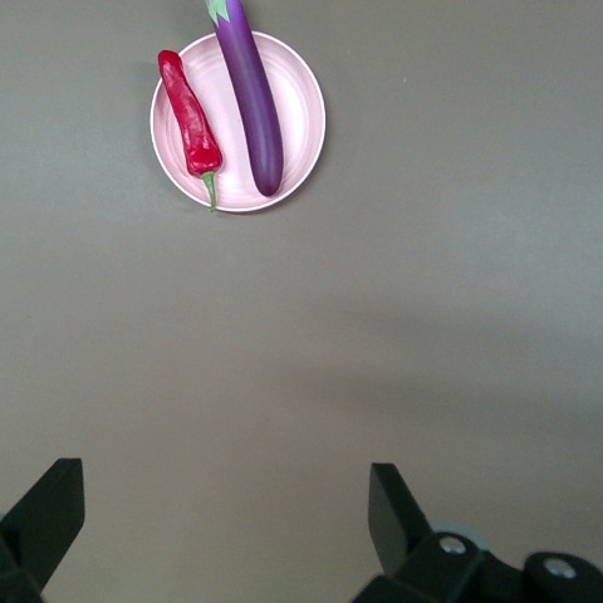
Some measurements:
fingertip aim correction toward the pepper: Left: 5 centimeters / up: 20 centimeters.
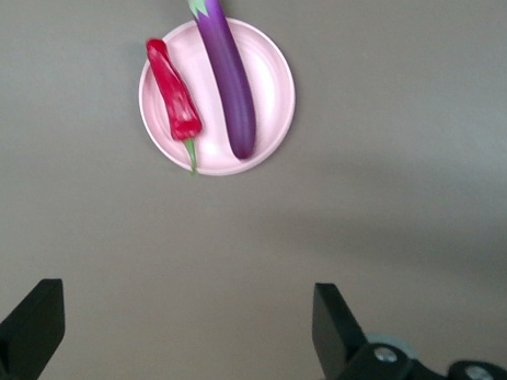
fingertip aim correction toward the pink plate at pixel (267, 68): Right: 8 centimeters / up: 13 centimeters.
